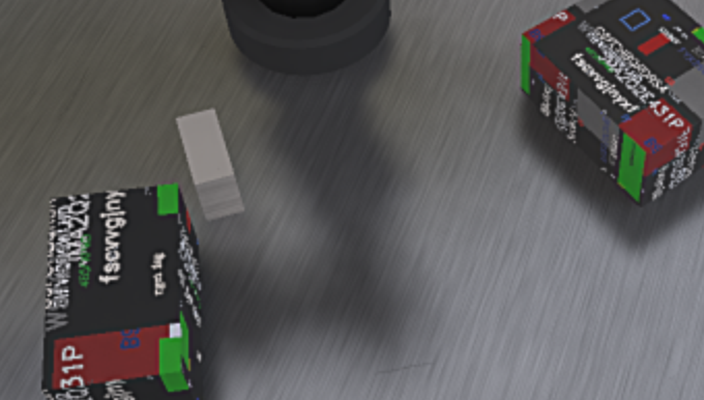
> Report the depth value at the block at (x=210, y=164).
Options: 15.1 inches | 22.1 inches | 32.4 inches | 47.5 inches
32.4 inches
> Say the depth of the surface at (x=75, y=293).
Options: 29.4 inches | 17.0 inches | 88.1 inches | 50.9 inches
29.4 inches
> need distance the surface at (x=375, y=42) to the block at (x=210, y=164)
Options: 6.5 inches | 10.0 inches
6.5 inches
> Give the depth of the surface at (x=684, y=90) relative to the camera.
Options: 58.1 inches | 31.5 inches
31.5 inches
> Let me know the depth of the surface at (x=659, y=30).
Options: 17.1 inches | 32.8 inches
32.8 inches
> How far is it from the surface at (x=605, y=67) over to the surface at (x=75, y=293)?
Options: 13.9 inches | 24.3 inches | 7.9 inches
13.9 inches
